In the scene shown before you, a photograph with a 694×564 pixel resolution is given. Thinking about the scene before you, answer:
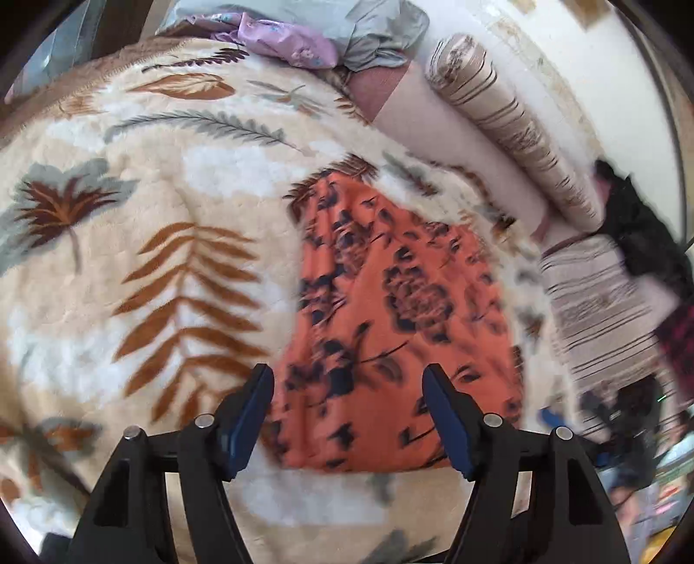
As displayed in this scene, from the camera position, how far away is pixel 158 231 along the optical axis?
0.139 m

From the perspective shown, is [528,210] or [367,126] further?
[528,210]

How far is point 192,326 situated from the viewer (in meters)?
0.130

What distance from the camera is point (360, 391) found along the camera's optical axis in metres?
0.128

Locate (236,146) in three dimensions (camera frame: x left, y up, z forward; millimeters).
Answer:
(114, 156, 228)

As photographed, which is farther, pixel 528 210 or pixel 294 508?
pixel 528 210

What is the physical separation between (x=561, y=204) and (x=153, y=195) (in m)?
0.945

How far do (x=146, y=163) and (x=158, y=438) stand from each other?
0.212 meters

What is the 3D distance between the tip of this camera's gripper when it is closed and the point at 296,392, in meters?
0.032

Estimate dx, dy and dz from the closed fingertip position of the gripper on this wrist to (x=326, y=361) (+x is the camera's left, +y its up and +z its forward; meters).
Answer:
(0.010, 0.001, 0.004)

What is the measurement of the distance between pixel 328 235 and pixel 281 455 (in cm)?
15.0

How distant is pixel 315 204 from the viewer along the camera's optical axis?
0.221 metres

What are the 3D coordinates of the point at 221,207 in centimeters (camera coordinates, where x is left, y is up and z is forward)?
(9.8, 7.0, 18.4)

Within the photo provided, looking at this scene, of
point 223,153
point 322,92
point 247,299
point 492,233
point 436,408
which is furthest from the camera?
point 492,233

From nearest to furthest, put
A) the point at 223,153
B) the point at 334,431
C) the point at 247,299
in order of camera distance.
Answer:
1. the point at 334,431
2. the point at 247,299
3. the point at 223,153

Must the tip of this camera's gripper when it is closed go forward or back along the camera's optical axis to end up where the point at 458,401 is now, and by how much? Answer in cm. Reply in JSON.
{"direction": "back", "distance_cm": 4.8}

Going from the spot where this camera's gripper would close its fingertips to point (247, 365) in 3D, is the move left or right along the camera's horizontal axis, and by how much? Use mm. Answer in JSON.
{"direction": "left", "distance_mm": 57}

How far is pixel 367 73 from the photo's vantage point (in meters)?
0.447

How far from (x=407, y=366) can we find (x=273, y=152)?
253 mm

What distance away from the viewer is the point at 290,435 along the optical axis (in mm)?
125

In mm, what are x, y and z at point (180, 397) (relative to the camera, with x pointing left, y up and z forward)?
(85, -52, 109)

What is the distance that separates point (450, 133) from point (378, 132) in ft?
0.627

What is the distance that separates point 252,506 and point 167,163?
10.13 inches

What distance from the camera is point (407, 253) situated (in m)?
0.214

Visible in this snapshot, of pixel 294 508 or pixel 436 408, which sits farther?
pixel 294 508

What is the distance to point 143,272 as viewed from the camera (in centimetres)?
12.5

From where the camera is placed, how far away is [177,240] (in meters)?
0.144
